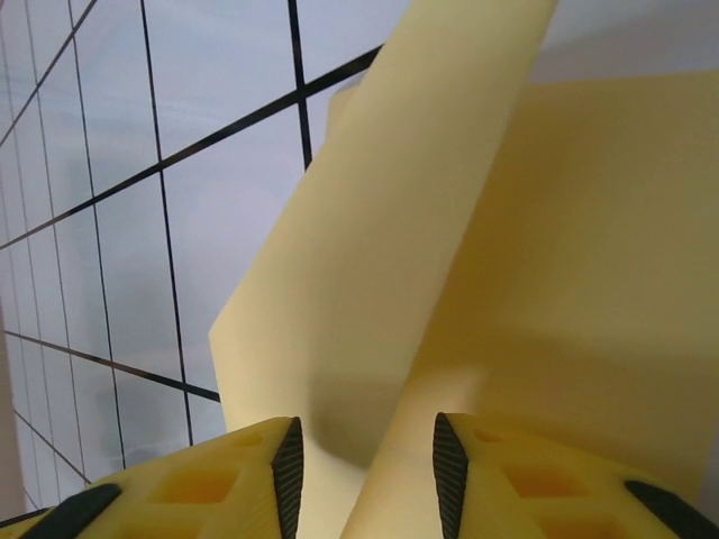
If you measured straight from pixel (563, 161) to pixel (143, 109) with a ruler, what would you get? 7.6 in
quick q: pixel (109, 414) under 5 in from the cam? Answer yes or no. no
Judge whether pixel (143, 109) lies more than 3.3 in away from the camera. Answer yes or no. yes
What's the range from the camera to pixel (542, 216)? 3.3 in
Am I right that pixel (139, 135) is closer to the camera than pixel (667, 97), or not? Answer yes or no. no
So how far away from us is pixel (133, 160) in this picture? 8.6 in
